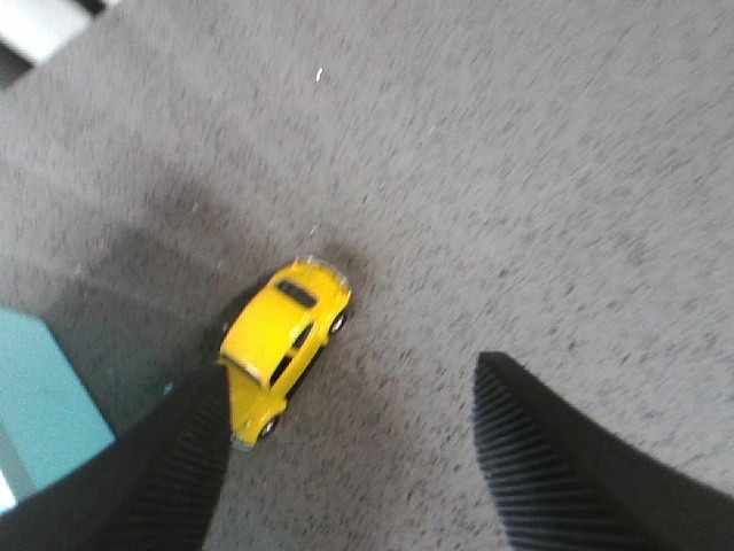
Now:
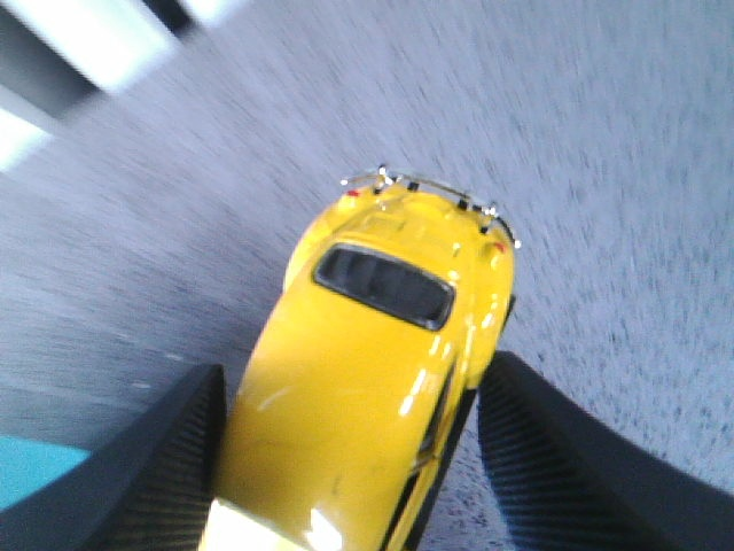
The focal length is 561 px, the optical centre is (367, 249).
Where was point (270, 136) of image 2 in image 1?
[158, 78]
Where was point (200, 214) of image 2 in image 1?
[111, 145]
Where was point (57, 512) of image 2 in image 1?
on the gripper
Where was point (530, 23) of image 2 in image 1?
out of view
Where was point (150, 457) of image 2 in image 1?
on the gripper
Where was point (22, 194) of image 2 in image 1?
out of view
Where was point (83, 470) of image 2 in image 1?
on the gripper
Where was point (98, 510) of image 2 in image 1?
on the gripper
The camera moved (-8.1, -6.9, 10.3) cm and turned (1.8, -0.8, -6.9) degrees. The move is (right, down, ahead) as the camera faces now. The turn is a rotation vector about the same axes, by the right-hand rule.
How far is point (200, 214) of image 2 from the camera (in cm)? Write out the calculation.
In image 1: (111, 145)
Lens distortion: small
With the camera's turn undone = (111, 145) rotated by (-1.8, 0.8, 6.9) degrees = (135, 135)
Parallax in y = 135 − 214 = -79 px
Pixels from centre = 135 − 249 = -114 px
Depth = (focal length × move down − pixels from centre × move ahead) ÷ parallax = (561 × (-6.9) − (-114) × 10.3) ÷ (-79) = (-3870.9 − (-1174.2)) ÷ (-79) = -2696.7 ÷ (-79) = 34.1 cm
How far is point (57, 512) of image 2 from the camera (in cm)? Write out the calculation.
In image 1: it moves with the camera, so can't triangulate
Depth by eye ≈ 6.7 cm
